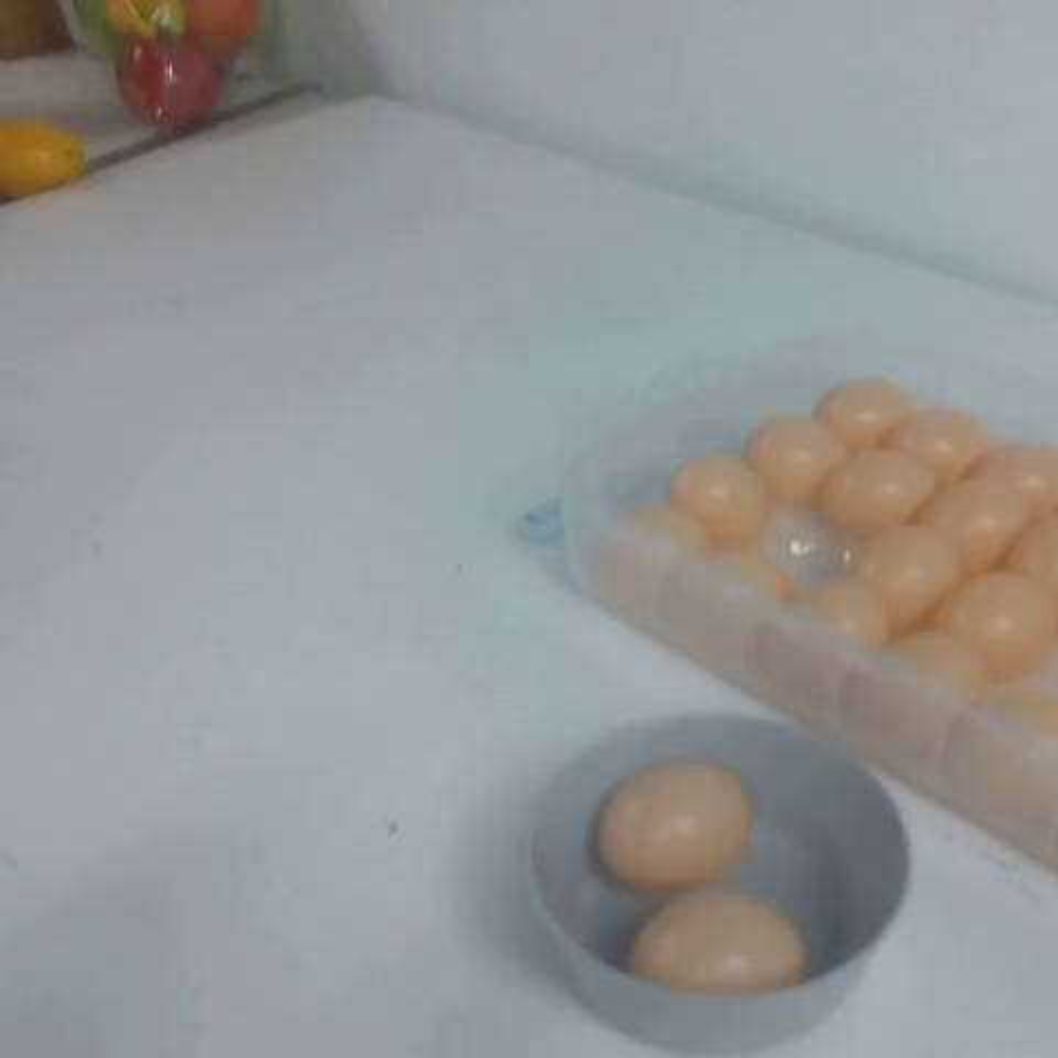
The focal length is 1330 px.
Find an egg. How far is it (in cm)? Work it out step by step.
Location: (673, 827)
Edges: (598, 827), (750, 827)
Apparent size = 750 - 598 = 152 px
Physical size: about 5.1 cm
Distance from the camera = focal length * physical size / apparent size = 1330 * 5.1 / 152 = 44.6 cm
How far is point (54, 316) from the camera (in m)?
0.838
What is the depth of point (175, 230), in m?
0.955
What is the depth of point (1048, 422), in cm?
63.5
